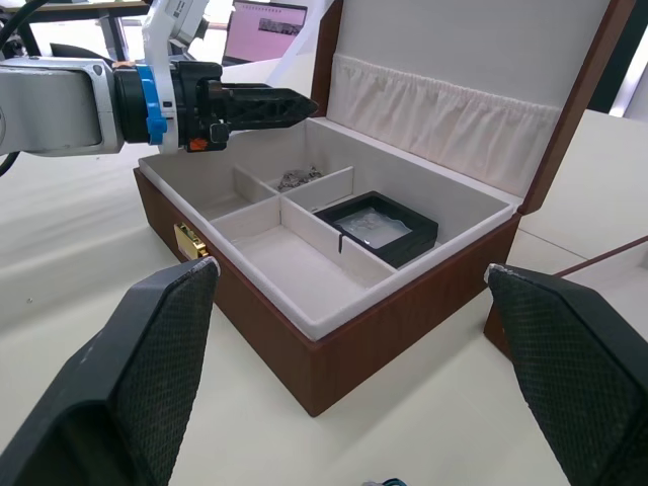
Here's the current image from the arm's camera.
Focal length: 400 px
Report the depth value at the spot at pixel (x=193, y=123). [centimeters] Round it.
27 centimetres.
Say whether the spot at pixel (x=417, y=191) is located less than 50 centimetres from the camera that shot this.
Yes.
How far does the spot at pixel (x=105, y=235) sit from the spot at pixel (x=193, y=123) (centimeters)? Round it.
13 centimetres.
